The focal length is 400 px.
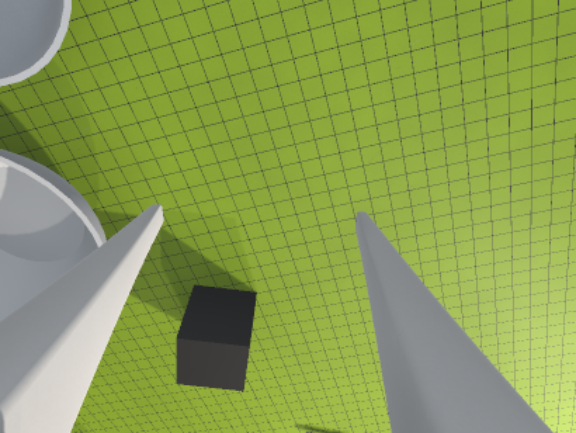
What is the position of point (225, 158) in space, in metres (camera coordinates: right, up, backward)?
(-0.034, 0.032, -0.215)

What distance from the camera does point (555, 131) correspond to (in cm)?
19.9

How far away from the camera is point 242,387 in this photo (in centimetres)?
25.9

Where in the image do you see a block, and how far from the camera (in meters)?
(215, 338), 0.239 meters

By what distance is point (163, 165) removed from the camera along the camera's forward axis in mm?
219

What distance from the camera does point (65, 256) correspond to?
0.253 m

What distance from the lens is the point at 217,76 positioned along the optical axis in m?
0.189

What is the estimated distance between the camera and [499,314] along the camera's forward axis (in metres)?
0.275

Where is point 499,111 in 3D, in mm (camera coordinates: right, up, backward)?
(106, 53, -194)

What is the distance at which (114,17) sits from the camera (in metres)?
0.175

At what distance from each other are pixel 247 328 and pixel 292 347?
0.220 feet

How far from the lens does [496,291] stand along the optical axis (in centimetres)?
26.4
